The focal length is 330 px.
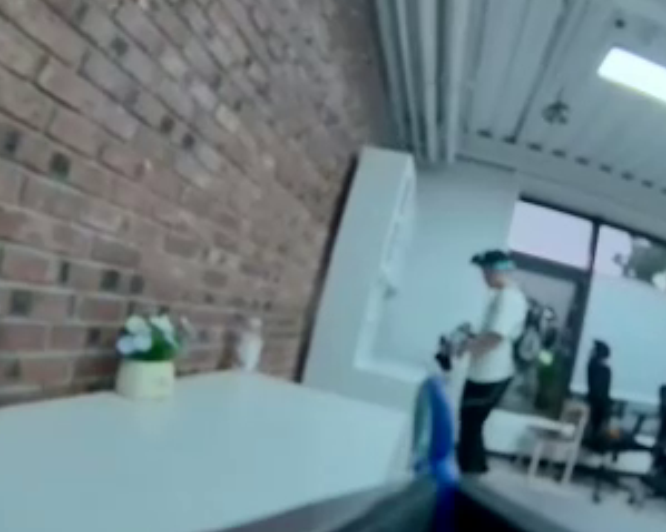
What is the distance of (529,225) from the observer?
9.490ft

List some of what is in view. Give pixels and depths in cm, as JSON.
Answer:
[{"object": "blue handle", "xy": [433, 424], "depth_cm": 10.4}]

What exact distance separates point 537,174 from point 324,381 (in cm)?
254.9

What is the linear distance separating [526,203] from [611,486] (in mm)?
2769

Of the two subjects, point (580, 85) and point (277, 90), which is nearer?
point (277, 90)

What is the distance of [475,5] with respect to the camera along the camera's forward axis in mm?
1623

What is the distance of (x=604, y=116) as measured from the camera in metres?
1.92

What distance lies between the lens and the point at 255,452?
55.4 centimetres

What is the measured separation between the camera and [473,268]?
2.64 metres

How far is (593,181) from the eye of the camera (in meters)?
2.48

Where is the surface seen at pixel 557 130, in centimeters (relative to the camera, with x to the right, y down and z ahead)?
(177.2, -121.2, 231.5)

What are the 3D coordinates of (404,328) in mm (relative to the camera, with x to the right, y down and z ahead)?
(568, 508, 2671)

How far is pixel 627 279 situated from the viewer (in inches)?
98.11

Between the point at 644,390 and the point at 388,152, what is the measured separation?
3.28 meters

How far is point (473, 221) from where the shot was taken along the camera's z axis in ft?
8.95

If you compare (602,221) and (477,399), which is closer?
(477,399)

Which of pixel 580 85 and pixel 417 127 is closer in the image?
pixel 580 85

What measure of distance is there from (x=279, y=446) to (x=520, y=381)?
9.041 ft
